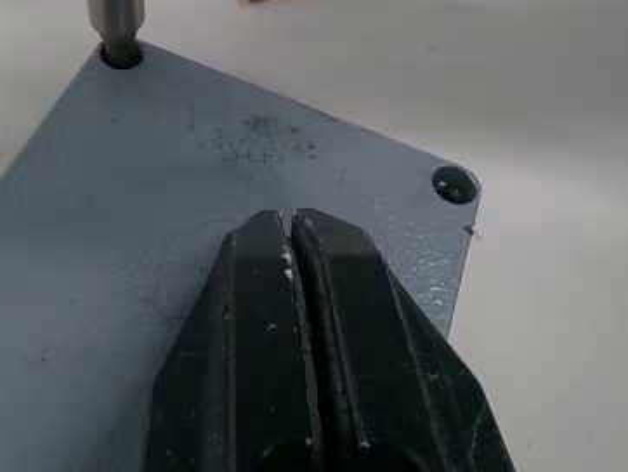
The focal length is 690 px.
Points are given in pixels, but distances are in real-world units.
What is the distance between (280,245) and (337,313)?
0.059 ft

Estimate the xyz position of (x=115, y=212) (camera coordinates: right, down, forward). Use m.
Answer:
(-0.031, -0.004, 0.103)

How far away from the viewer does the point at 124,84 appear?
114 millimetres

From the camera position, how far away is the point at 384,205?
113mm

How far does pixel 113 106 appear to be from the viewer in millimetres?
112

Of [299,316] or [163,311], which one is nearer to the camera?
[299,316]

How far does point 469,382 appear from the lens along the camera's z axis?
70mm

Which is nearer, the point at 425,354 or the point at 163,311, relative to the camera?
the point at 425,354

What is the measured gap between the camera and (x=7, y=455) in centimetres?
8.3

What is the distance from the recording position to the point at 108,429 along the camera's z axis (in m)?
0.087

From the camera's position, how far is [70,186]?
103 mm

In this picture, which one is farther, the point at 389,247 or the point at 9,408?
the point at 389,247

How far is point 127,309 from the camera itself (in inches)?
3.75

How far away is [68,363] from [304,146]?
0.052 meters

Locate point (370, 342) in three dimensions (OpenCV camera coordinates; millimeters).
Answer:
(5, 10, 69)

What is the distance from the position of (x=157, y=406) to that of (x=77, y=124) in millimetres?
62
